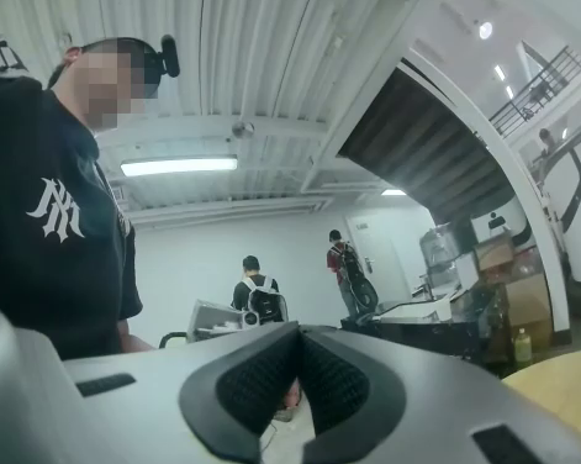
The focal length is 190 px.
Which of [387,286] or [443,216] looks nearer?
[443,216]

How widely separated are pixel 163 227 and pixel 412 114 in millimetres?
3640

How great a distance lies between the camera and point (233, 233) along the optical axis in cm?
292.5

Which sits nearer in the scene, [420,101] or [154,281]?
[420,101]

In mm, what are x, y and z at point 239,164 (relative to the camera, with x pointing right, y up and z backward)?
(-647, 859, -2283)

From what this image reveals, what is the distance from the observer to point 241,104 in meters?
1.57

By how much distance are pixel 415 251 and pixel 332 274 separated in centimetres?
234.9

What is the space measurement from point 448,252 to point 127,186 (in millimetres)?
3988

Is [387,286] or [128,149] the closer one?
[128,149]

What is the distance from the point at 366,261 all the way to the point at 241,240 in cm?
235.7

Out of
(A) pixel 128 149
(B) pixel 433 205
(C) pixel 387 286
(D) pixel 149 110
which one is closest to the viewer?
(D) pixel 149 110

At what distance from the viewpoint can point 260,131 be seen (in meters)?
1.78

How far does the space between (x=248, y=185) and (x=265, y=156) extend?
0.66m

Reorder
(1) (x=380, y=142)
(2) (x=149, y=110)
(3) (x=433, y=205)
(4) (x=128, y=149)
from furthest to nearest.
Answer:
1. (3) (x=433, y=205)
2. (1) (x=380, y=142)
3. (4) (x=128, y=149)
4. (2) (x=149, y=110)

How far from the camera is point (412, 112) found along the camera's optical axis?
1.59m

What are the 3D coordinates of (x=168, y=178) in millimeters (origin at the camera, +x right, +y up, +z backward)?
(-1607, 709, -2181)

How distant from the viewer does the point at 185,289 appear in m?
2.41

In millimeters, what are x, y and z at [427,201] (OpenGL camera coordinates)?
(2087, 468, -2463)

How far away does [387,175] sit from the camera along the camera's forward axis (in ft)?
7.85

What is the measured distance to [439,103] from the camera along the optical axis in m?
1.37

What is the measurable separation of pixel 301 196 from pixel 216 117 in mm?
1801

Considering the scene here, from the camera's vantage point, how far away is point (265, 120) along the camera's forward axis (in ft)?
5.76

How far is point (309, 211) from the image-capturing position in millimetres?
3454
